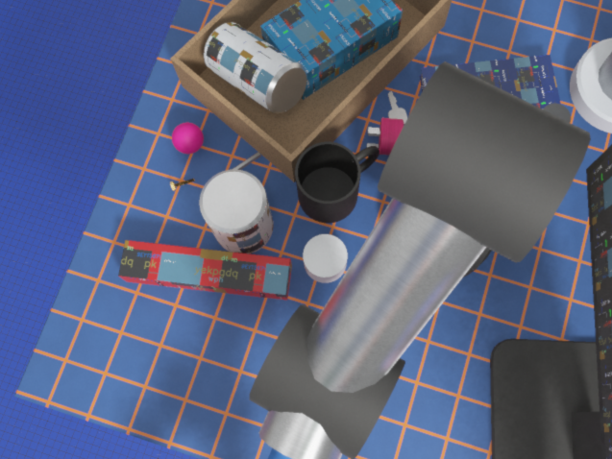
- Give the depth of the box at (332,35) relative to the camera. [m] Answer in a sentence.
- The depth of the box at (332,35) is 0.882 metres.
- Please tell me the depth of the cylinder at (325,258) as seen from the camera. [m] Answer in a sentence.
- Relative to the camera, the cylinder at (325,258) sits at a depth of 0.843 metres.
- What's the distance between the cylinder at (325,258) and the box at (332,35) (m)? Answer in a sentence.
- The Euclidean distance from the cylinder at (325,258) to the box at (332,35) measures 0.279 metres.
- Farther one, point (392,315) or the plug at (386,134)? Answer in a sentence.
- Looking at point (392,315) and the plug at (386,134), the one further back is the plug at (386,134).
- Would point (246,219) be more than 0.41 metres from the camera in this shot? Return a boolean.
- true
- Taking point (338,66) as the reference, how far behind it is point (80,175) in depth (m)? Answer in a sentence.
- The depth of point (80,175) exceeds that of point (338,66) by 0.902 metres.
- Figure out whether point (270,2) or point (537,132) is nearer the camera. Answer in a sentence.
- Comparing how far point (537,132) and point (270,2) are from the camera, the nearer is point (537,132).
